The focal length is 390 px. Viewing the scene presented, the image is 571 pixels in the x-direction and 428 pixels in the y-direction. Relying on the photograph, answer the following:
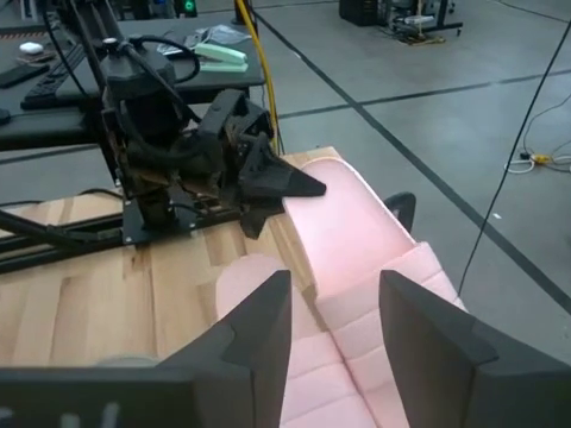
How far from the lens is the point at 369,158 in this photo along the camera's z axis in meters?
2.451

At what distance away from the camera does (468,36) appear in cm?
424.0

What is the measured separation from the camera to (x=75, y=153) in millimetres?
2672

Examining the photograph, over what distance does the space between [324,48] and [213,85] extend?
11.856 ft

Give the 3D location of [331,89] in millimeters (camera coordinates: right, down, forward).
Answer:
(395, -1063, 3281)

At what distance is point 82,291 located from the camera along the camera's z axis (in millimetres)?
605

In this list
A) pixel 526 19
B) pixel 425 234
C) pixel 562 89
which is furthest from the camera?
pixel 526 19

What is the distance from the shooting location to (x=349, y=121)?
2.843 meters

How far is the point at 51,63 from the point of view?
1.195 metres

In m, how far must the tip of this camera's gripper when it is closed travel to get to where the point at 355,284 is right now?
0.193

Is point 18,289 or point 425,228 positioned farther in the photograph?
point 425,228

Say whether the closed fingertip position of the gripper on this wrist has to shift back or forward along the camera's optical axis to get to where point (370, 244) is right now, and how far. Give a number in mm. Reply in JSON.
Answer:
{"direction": "forward", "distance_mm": 204}

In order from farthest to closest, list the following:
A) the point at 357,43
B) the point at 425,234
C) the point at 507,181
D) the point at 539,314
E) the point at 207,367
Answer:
1. the point at 357,43
2. the point at 507,181
3. the point at 425,234
4. the point at 539,314
5. the point at 207,367

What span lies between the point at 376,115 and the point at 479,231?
1328 millimetres

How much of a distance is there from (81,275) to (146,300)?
5.19 inches

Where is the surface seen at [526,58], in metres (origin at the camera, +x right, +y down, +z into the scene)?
(2.376, -1.532, 3.657)

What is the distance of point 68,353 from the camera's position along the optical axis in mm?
523

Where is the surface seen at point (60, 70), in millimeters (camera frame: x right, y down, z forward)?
(-608, -388, 1064)

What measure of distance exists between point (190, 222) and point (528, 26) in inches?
210.02

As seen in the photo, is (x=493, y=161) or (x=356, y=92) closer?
(x=493, y=161)

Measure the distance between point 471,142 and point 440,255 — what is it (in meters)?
1.149

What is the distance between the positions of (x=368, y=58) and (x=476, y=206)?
2.331 meters

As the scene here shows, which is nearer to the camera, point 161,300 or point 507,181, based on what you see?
point 161,300

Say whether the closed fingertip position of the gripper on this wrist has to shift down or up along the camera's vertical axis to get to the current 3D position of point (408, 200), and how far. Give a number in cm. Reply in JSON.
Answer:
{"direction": "up", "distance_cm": 4.4}

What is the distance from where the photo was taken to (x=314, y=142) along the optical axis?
263.7 cm

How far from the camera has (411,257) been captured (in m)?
0.277

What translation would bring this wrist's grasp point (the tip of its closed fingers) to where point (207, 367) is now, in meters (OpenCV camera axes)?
(-0.027, 0.003, -0.052)
